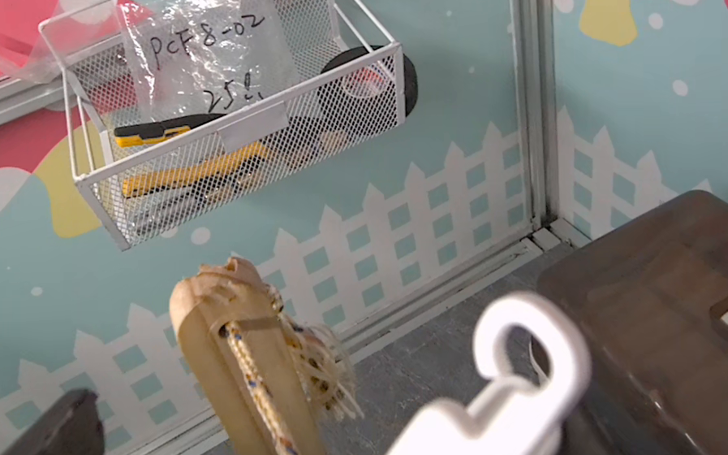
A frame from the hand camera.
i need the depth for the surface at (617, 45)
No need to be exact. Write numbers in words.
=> Fifty-seven centimetres
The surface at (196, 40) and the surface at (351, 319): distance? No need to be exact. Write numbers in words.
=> Forty-six centimetres
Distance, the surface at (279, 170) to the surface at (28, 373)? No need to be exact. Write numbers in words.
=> Thirty-eight centimetres
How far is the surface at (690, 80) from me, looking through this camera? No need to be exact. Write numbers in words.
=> Fifty-two centimetres
